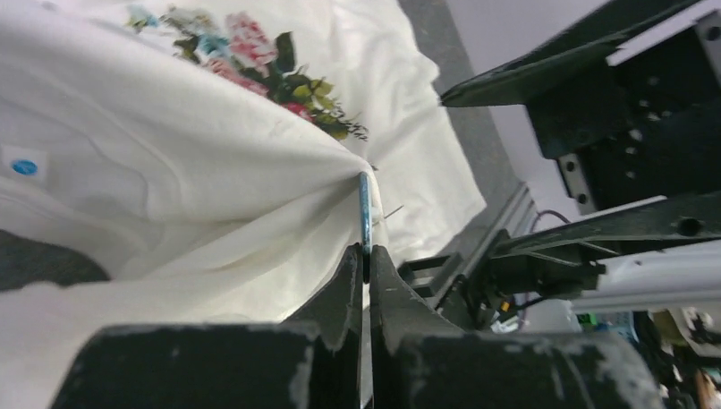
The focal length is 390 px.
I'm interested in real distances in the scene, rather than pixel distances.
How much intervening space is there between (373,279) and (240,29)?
0.30 m

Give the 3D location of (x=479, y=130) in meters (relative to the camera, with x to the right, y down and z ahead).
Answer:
(0.210, -0.131, 0.677)

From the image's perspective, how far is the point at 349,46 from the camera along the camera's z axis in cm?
44.2

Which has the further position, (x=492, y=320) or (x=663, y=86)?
(x=492, y=320)

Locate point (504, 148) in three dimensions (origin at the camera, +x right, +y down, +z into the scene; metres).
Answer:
(0.284, -0.111, 0.754)

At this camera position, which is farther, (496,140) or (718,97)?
(496,140)

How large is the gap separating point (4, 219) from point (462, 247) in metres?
0.46

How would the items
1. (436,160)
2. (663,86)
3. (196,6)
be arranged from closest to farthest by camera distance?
(663,86) → (196,6) → (436,160)

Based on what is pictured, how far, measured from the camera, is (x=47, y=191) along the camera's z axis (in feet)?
0.69

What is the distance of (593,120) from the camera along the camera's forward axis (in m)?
0.20

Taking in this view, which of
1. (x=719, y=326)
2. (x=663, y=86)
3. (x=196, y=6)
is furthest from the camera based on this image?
(x=719, y=326)

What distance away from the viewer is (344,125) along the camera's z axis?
1.320 feet

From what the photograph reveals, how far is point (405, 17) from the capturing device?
561 mm

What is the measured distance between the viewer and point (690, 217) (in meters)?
0.16

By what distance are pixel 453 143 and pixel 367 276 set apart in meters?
0.50

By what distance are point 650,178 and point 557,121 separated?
0.182 feet

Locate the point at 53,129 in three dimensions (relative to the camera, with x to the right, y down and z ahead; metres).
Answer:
(-0.157, -0.038, 0.200)

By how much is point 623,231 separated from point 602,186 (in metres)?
0.06

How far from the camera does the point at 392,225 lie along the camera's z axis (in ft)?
1.38

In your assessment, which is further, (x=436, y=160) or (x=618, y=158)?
(x=436, y=160)

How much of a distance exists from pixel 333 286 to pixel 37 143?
19.7cm

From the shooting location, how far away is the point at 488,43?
28.95 inches

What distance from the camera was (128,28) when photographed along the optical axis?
10.27 inches
